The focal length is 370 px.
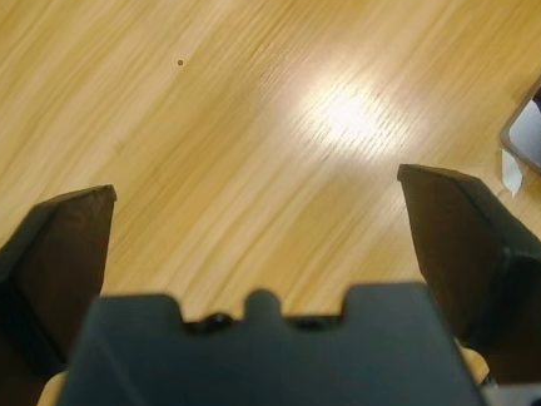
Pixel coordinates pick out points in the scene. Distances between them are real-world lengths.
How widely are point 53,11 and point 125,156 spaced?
109 mm

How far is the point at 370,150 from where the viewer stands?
281 millimetres

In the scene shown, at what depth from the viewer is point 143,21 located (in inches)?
10.13

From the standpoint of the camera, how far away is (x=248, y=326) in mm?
51

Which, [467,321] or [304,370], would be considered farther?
[467,321]

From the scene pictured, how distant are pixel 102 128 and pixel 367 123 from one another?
191 millimetres

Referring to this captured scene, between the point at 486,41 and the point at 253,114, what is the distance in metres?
0.188

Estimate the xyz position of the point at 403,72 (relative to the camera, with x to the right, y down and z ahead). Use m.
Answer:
(0.100, -0.098, 0.282)

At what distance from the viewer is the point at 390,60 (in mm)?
281

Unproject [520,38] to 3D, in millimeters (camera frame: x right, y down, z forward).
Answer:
(193, -127, 294)

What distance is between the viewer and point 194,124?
264 mm

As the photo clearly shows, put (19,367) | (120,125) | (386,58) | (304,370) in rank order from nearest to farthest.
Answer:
(304,370) → (19,367) → (120,125) → (386,58)

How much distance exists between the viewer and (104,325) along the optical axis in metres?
0.051

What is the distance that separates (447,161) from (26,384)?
29.1 centimetres

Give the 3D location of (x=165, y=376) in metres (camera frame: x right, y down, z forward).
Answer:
(-0.013, 0.022, 0.045)

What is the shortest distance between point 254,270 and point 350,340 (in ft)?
0.741

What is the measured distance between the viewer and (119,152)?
257mm

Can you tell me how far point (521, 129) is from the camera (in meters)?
0.290

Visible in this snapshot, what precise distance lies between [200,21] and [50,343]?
0.242 m

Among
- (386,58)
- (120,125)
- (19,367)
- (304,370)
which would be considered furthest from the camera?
(386,58)

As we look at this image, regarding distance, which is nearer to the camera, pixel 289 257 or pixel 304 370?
pixel 304 370

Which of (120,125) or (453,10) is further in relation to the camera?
(453,10)

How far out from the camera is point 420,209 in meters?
0.112
